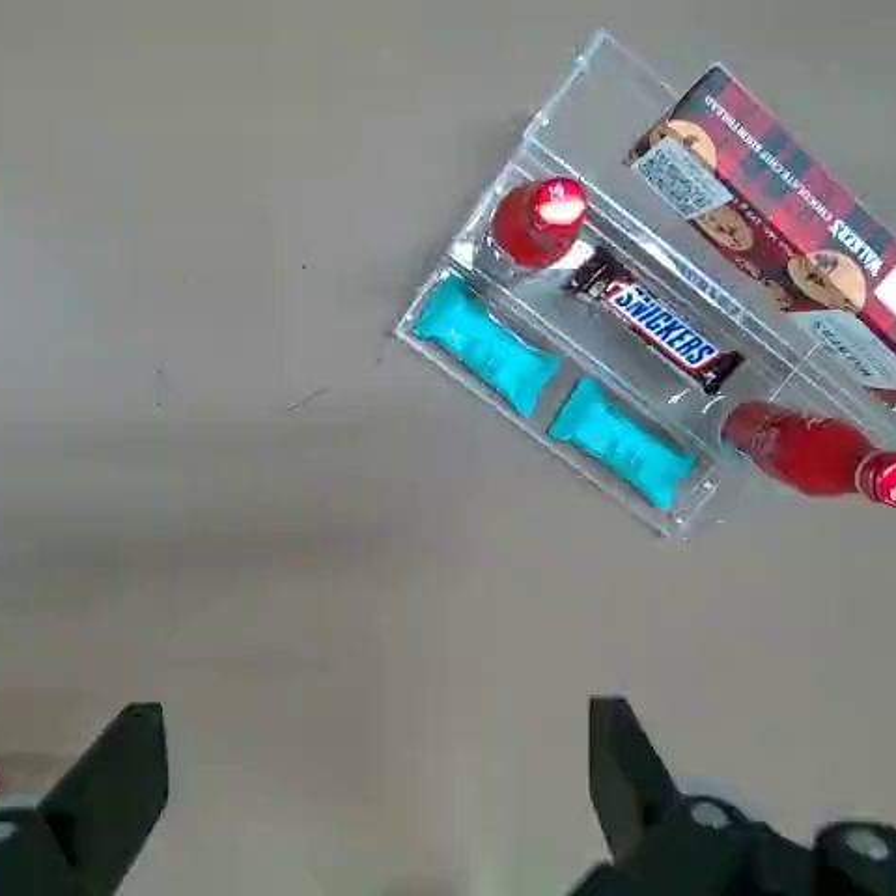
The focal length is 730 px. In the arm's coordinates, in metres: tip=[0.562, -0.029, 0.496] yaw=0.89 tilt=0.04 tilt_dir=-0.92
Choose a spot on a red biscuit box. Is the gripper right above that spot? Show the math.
Red biscuit box: pixel (822, 236)
Going straight down, the gripper lands at: (421, 429)
Error right in the image: about 0.219 m
Error up in the image: about 0.131 m
Image right, in the arm's axes = (cos(yaw), sin(yaw)) = (cos(0.89), sin(0.89)) = (0.629, 0.777)
Image up, in the arm's axes = (-sin(yaw), cos(yaw)) = (-0.777, 0.629)
Move = error right * image right + error up * image up = 0.219 * (0.629, 0.777) + 0.131 * (-0.777, 0.629) = (0.036, 0.253) m
Target = tip + move = (0.562, -0.029) + (0.036, 0.253) = (0.598, 0.224) m
Distance to move = sqrt(0.036^2 + 0.253^2) = 0.256 m
Lined up (within 0.02 m)? 0.256 >= 0.02, so no
